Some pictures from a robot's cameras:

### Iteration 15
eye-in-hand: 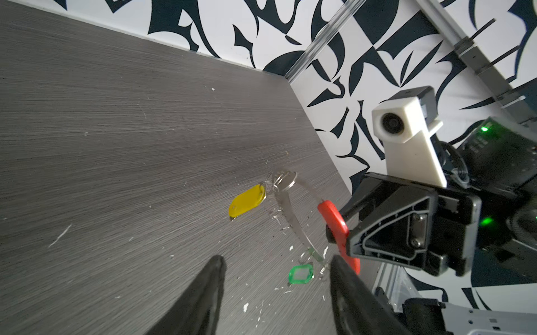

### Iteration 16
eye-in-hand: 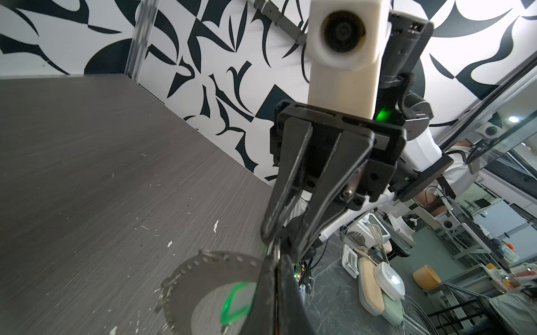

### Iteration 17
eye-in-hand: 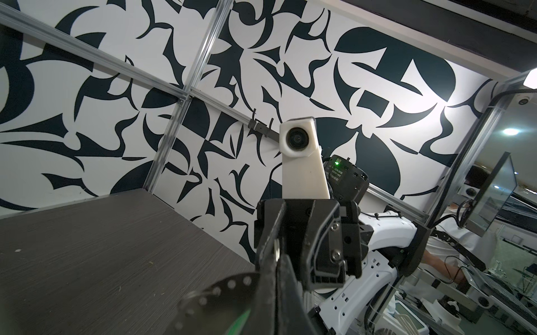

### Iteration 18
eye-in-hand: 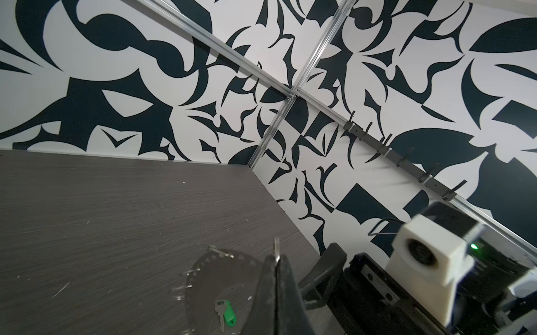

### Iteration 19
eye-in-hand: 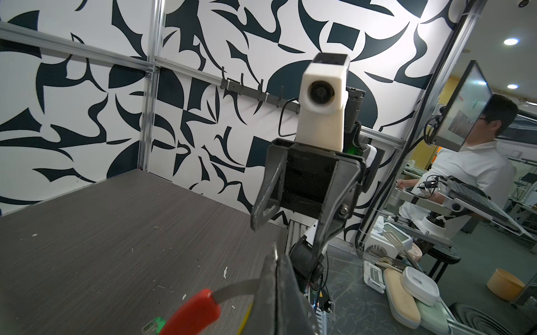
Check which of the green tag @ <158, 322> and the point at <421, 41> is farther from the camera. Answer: point at <421, 41>
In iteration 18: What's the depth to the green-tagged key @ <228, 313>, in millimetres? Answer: 396
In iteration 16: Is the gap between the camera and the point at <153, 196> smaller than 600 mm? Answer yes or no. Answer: Yes
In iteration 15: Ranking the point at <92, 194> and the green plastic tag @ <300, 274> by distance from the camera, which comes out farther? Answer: green plastic tag @ <300, 274>
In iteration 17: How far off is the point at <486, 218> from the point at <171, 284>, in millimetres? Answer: 946
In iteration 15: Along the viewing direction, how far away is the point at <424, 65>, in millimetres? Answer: 555
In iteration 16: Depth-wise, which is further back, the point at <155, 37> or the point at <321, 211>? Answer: point at <155, 37>
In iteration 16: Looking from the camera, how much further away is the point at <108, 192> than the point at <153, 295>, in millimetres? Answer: 68
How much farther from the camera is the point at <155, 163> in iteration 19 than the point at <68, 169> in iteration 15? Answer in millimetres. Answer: 660
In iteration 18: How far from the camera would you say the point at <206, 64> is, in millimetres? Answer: 604
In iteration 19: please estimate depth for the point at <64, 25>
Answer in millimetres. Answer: 494
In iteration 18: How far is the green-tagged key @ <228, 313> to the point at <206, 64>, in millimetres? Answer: 638
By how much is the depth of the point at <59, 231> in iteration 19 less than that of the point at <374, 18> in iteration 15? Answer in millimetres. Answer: 141
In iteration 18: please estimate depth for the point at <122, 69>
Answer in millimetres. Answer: 478
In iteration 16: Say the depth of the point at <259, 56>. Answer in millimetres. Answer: 631
